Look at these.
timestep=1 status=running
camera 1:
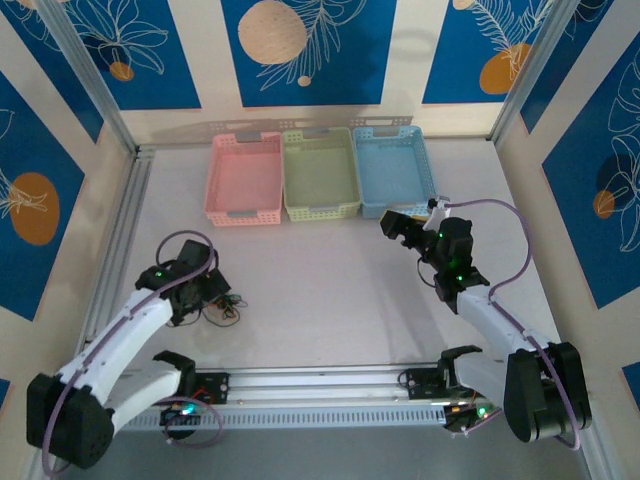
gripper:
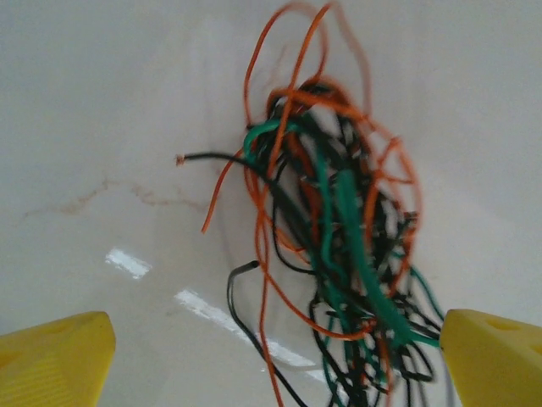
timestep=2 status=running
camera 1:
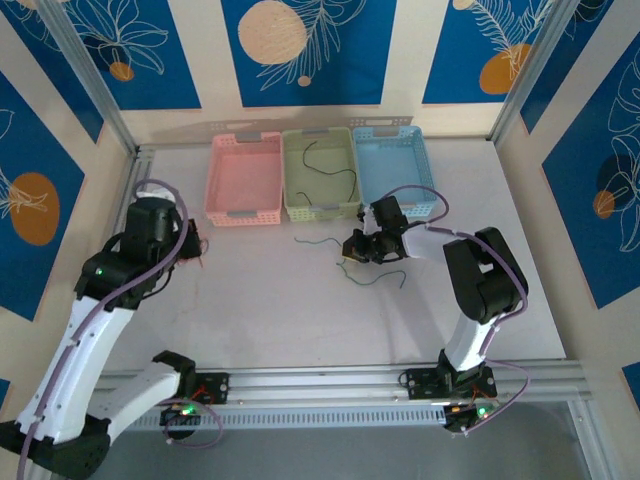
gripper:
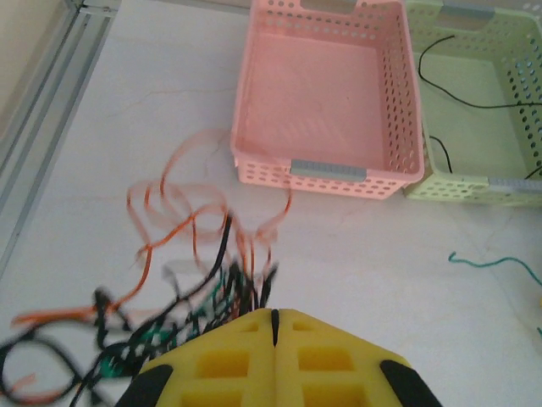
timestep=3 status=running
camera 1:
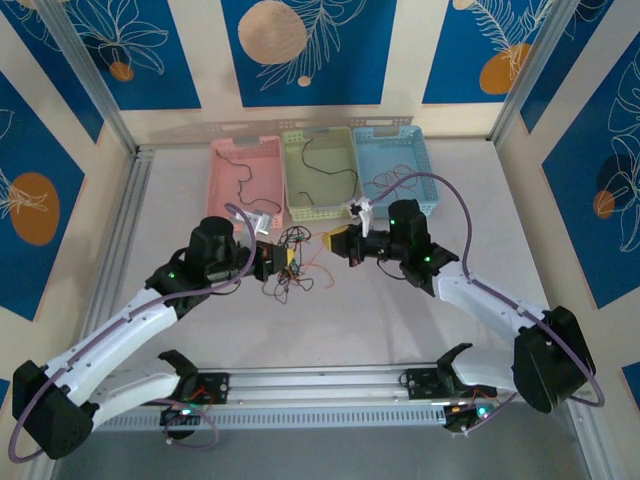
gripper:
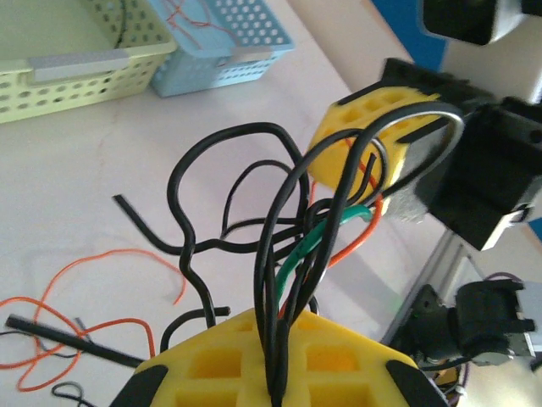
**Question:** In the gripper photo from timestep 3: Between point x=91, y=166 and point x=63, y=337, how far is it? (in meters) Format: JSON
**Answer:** {"estimate_m": 0.151}

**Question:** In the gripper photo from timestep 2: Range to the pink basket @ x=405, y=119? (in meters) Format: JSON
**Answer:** {"estimate_m": 0.409}

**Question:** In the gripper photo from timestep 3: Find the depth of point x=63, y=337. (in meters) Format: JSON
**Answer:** {"estimate_m": 0.243}

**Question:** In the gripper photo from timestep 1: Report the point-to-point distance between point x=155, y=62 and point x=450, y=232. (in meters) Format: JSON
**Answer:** {"estimate_m": 0.165}

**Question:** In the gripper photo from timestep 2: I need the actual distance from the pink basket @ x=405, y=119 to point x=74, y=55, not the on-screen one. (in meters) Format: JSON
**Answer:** {"estimate_m": 0.475}

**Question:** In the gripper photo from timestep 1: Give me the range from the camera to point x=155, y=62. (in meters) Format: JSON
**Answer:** {"estimate_m": 0.148}

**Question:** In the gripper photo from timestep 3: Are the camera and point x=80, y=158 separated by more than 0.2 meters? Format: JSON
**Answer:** {"estimate": true}

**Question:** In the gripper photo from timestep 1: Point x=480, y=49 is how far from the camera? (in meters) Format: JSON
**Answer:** {"estimate_m": 0.160}

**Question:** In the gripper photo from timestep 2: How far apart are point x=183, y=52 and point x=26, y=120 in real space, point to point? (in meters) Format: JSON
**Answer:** {"estimate_m": 0.231}

